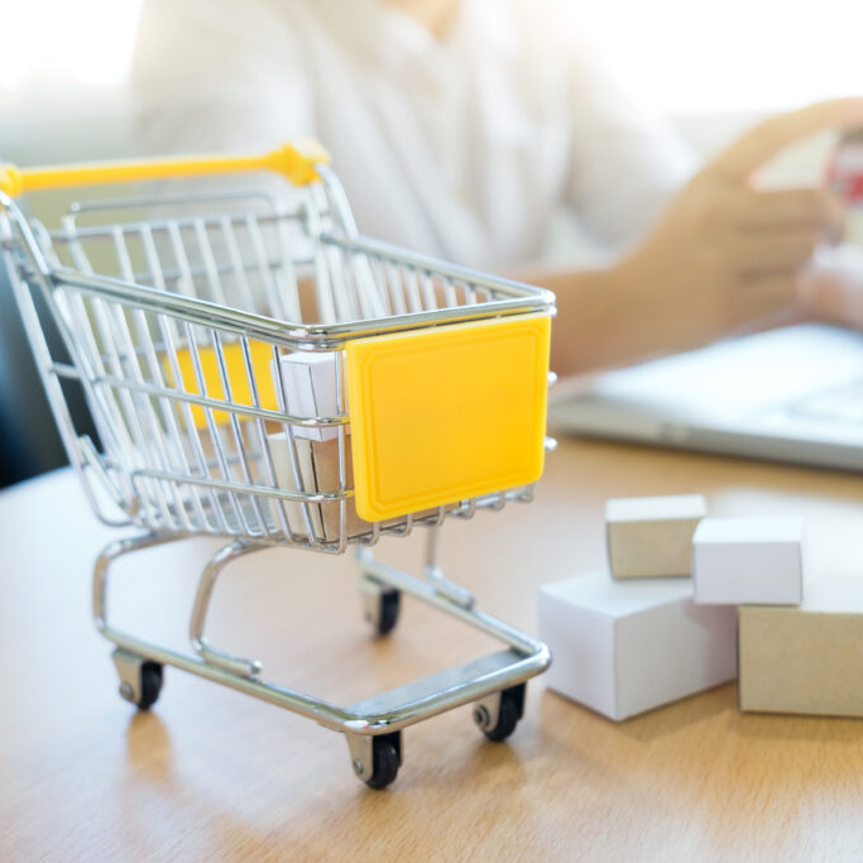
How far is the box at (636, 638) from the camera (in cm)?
28.6
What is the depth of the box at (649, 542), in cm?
29.8
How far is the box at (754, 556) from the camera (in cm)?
27.6
